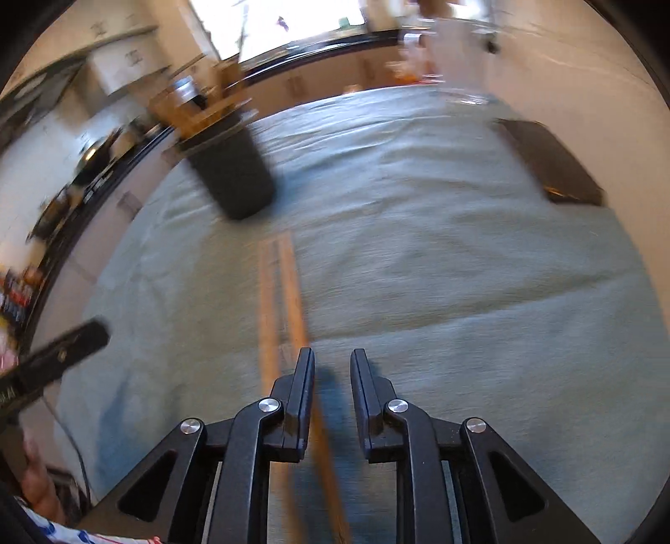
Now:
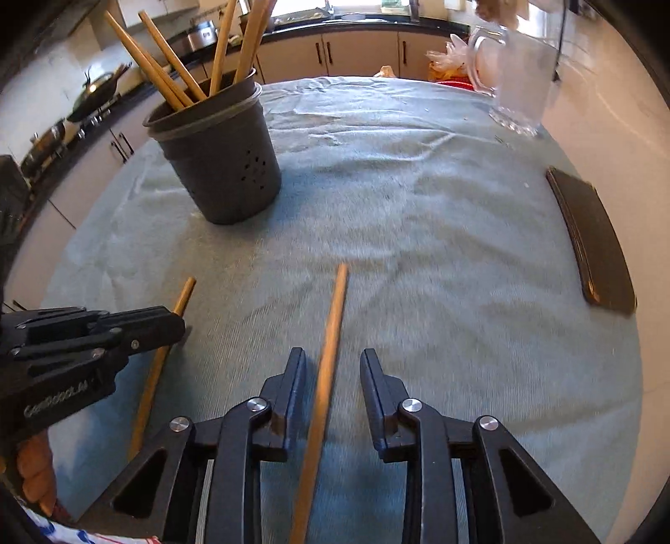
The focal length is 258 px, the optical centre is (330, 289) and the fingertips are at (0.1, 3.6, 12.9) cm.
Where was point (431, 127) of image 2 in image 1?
[392, 119]
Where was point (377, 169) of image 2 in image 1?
[352, 156]
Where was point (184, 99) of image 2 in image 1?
[196, 128]
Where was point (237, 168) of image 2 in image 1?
[246, 170]
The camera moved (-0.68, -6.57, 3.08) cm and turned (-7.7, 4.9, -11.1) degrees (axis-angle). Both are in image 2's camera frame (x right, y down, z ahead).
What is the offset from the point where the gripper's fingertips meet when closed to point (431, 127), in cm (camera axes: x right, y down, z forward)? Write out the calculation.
Same point in image 1: (392, 119)
Lens distortion: too large to triangulate
Depth by eye ≈ 22.5 cm
Right of the camera ≈ 11.1 cm
Down from the camera ≈ -17.7 cm
Offset = (right, down, depth) - fingertips = (11.1, -17.7, 22.5) - (0.1, 3.6, 12.9) = (11.0, -21.3, 9.6) cm
Between the fingers? no
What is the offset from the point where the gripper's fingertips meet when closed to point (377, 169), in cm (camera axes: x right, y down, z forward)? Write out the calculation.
Same point in image 1: (352, 156)
Lens distortion: too large to triangulate
Depth by eye ≈ 19.5 cm
Right of the camera ≈ 4.0 cm
Down from the camera ≈ -10.0 cm
Offset = (right, down, depth) - fingertips = (4.0, -10.0, 19.5) - (0.1, 3.6, 12.9) = (3.9, -13.6, 6.6) cm
Between the fingers? no
